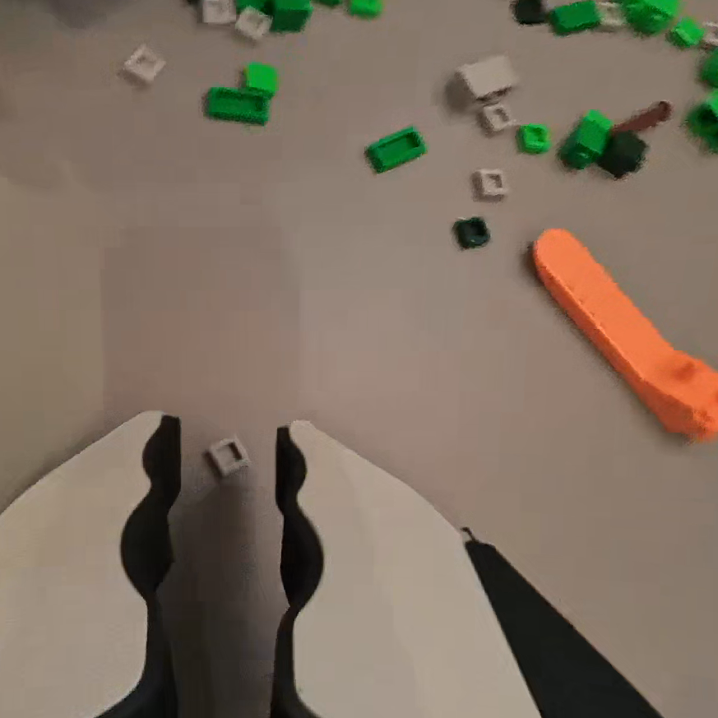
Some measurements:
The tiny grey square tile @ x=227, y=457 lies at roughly 157 mm from the camera.
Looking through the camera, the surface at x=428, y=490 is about 175 mm away.
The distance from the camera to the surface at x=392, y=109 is 214 mm.
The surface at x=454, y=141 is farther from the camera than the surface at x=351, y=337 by 36 mm.
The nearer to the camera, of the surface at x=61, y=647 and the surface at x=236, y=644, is the surface at x=61, y=647.
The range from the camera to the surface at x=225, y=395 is 163 mm.
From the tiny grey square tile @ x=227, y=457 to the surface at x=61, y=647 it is 91 mm.
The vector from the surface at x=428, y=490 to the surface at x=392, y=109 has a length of 112 mm.
